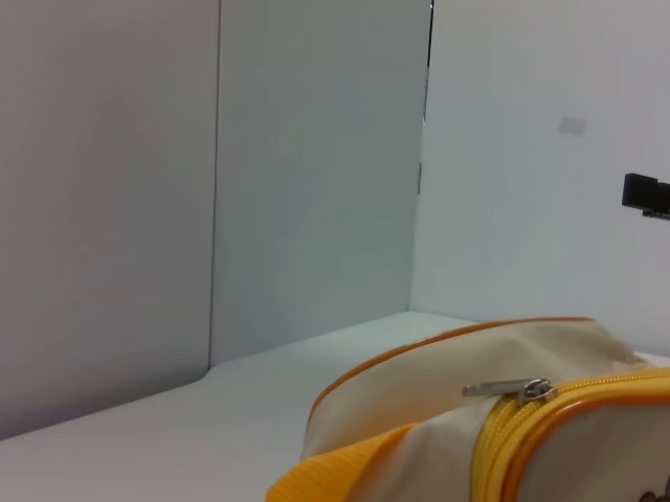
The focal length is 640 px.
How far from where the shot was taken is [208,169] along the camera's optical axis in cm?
59.0

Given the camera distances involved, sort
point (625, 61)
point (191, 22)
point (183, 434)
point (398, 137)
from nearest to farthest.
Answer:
point (183, 434)
point (191, 22)
point (625, 61)
point (398, 137)

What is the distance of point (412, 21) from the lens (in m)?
0.86

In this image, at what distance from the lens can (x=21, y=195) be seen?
1.459 feet

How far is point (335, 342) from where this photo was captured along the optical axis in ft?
2.45

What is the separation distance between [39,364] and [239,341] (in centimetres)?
21.9

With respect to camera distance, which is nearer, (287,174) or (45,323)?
(45,323)

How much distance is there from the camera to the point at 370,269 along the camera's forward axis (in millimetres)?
853

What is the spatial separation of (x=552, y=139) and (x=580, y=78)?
0.261ft

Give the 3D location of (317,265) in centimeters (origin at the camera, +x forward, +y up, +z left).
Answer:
(75.4, -1.3, 1.2)

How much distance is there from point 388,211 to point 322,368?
0.30 meters

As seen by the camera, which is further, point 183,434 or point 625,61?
point 625,61

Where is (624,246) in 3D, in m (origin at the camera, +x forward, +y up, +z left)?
(0.789, 0.009, -0.363)

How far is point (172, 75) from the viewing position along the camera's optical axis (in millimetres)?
538

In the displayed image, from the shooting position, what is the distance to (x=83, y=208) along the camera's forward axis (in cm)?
48.5

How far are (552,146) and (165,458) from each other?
0.63 m

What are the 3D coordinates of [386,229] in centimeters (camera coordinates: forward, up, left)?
(87.7, 3.4, -8.1)

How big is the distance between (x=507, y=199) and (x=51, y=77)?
60.6 cm

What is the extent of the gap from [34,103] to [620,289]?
2.234ft

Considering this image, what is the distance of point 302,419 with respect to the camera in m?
0.51

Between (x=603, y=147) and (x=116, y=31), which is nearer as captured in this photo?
(x=116, y=31)

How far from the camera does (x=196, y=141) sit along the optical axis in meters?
0.57

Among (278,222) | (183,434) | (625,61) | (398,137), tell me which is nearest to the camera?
(183,434)
